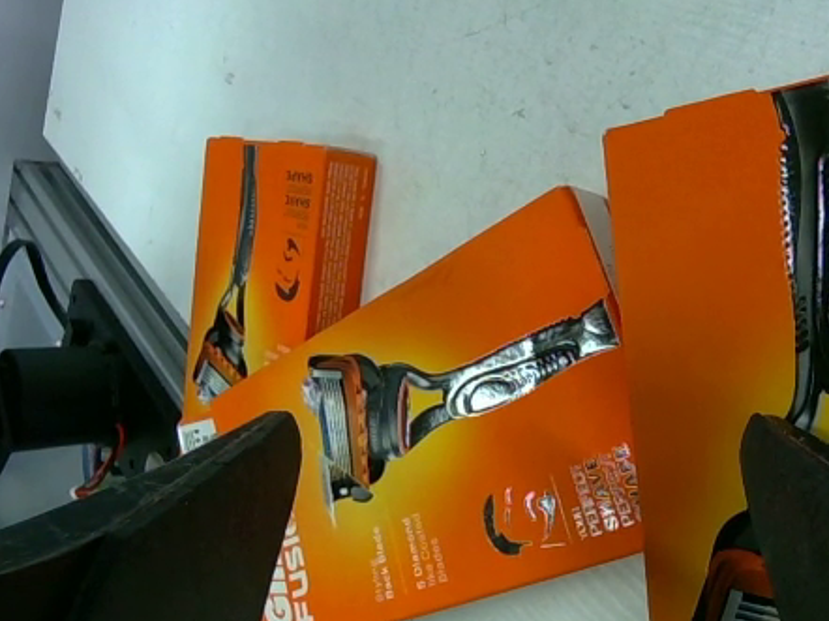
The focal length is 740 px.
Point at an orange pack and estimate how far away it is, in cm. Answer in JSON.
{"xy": [460, 409], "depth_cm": 22.2}
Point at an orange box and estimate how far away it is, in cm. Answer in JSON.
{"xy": [286, 205], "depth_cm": 30.2}
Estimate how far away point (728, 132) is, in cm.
15.6
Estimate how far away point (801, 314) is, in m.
0.149
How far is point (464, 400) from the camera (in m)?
0.222
